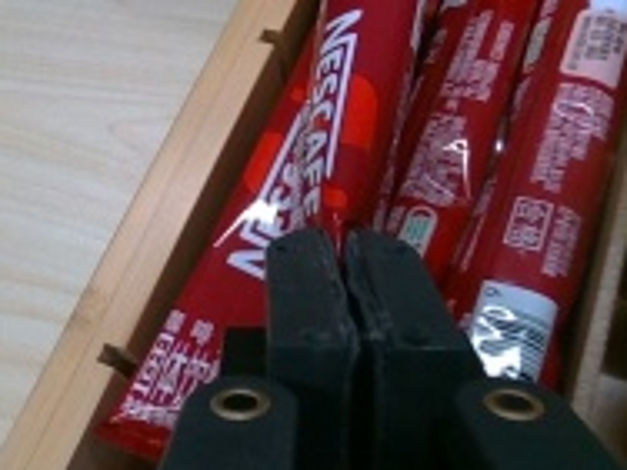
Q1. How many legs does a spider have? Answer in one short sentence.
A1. A spider has eight legs.

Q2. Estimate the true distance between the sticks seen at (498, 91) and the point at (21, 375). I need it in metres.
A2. ~0.145 m

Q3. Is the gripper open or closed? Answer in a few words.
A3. Closed, or nearly so.

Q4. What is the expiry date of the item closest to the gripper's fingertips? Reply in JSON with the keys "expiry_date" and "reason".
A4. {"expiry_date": null, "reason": "No readable expiry date can be seen in the photo, so I can't tell."}

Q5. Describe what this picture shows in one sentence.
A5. A dark gripper is positioned over several shiny red Nescafe packets lying in a light wooden box on a pale wood-grain surface.

